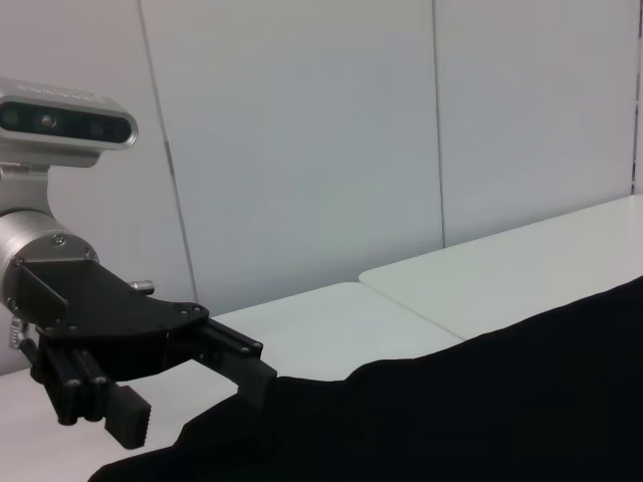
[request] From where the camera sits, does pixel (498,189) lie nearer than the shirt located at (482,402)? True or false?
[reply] false
